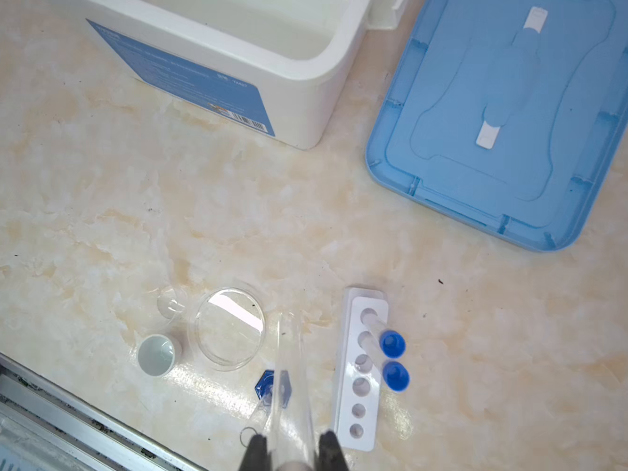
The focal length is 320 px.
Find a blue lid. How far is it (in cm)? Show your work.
Location: (507, 109)
Edges: (409, 40), (624, 127)
Size in pixels = √((624 - 409)² + (127 - 40)²) = 232 px
True size ≈ 24.8 cm
Distance from the camera = focal length × true size / size in pixels = 320 × 24.8 / 232 = 34.2 cm
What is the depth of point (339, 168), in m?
0.38
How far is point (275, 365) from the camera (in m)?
0.37
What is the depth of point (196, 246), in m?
0.39
